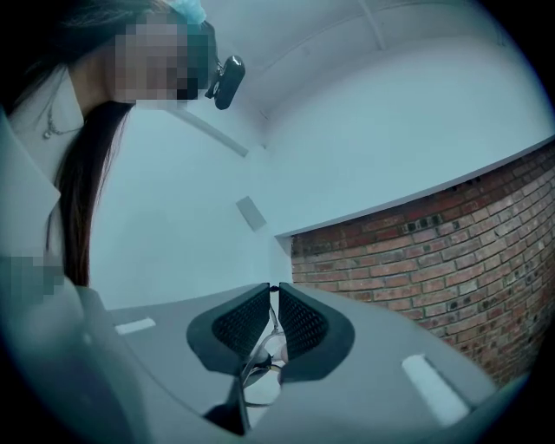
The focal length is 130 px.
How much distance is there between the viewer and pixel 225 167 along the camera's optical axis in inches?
35.84

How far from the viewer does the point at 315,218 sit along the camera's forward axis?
694 millimetres

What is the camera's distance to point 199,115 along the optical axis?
2.468 ft

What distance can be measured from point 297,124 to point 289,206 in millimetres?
824

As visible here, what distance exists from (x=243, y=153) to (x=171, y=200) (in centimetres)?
73.8

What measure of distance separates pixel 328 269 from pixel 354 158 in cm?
64.9

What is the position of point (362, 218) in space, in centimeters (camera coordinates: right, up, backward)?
(48.2, 1.4, -66.0)

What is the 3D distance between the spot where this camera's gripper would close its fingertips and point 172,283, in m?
0.660

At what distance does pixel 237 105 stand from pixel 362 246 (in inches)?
69.02

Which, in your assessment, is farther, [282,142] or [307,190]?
[282,142]

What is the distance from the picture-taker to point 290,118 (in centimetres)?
114.6

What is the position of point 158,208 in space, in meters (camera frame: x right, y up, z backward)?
(-0.602, 0.061, -0.524)

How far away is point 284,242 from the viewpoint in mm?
906

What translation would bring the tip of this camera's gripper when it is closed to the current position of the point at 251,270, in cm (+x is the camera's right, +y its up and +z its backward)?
(-16.6, -27.2, -71.0)

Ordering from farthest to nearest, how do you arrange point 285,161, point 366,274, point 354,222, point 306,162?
point 285,161 > point 306,162 > point 354,222 > point 366,274

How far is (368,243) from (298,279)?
48.5cm

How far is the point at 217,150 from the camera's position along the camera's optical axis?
34.99 inches

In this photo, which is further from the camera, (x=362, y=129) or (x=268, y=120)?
(x=268, y=120)

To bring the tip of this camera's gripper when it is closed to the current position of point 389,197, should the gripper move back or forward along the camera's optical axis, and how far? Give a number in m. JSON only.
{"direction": "forward", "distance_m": 0.364}

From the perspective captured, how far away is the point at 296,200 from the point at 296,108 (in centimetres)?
112.7

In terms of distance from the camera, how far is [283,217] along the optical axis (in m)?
0.840

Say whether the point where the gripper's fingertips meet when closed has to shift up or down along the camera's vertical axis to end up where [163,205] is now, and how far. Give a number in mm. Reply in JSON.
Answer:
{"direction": "up", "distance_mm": 129}

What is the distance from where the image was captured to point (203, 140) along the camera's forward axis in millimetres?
816

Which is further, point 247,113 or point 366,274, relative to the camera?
point 247,113

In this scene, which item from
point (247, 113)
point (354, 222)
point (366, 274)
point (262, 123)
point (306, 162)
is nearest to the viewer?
point (366, 274)

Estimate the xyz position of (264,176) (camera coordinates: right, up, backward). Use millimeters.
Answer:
(-102, 338, -968)

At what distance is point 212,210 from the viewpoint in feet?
2.449
